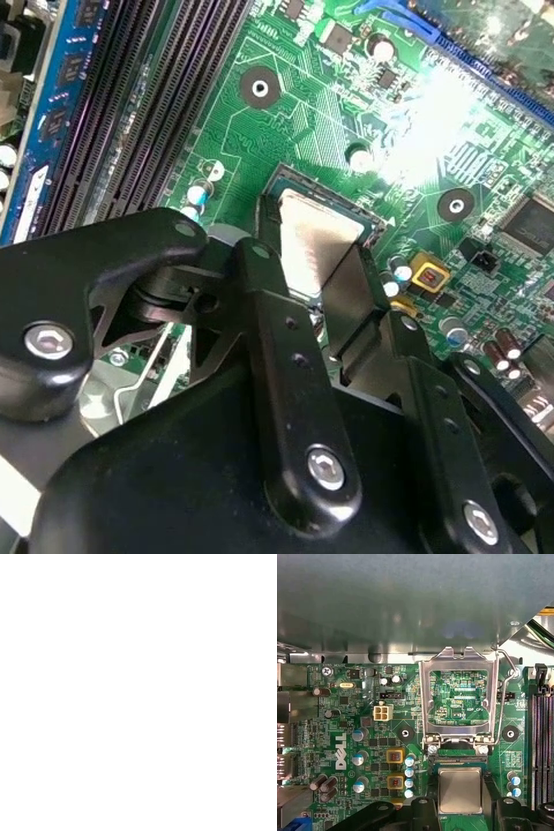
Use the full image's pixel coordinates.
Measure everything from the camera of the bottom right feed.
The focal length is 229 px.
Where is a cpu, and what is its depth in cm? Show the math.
Location: (460, 789)
Edges: (460, 767), (460, 814)
Size in pixels = 814 − 767 = 47 px
Physical size ≈ 3.2 cm
Distance from the camera = focal length × physical size / size in pixels = 229 × 3.2 / 47 = 15.6 cm
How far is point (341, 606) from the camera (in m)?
0.077
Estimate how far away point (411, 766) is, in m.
0.160
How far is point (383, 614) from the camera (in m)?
0.085
